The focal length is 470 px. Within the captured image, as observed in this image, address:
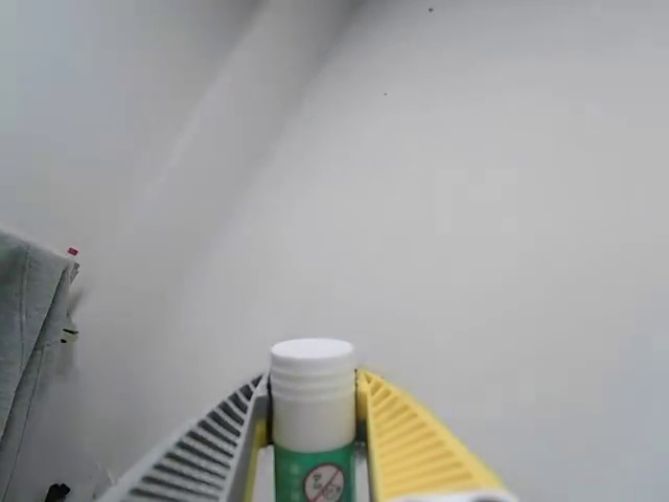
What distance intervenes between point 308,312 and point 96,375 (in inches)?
33.81

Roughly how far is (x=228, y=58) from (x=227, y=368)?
118.1cm

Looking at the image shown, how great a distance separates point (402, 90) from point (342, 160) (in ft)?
0.79

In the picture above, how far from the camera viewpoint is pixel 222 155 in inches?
66.11

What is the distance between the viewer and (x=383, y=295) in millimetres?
1007

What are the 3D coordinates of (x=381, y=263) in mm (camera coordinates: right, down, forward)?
(128, 39, 1050)

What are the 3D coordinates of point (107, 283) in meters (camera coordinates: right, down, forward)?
(-0.717, 0.128, 1.584)

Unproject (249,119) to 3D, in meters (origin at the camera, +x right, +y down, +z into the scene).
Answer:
(-0.262, -0.445, 1.688)

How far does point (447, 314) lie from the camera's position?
34.77 inches

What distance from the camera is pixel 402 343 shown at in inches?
36.26

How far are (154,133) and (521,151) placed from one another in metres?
1.29

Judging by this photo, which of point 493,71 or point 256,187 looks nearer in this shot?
point 493,71

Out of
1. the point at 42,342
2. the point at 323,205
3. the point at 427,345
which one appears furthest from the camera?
the point at 323,205

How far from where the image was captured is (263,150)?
1648mm

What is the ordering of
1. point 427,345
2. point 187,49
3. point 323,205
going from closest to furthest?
point 427,345, point 323,205, point 187,49

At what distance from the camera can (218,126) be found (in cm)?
169.1

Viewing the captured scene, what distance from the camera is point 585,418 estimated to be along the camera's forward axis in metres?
0.67

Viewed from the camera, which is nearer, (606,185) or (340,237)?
(606,185)

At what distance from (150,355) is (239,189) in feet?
2.05

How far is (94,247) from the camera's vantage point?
1649 millimetres

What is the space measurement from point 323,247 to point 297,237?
0.392 ft

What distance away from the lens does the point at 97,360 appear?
5.106ft

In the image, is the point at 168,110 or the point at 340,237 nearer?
the point at 340,237
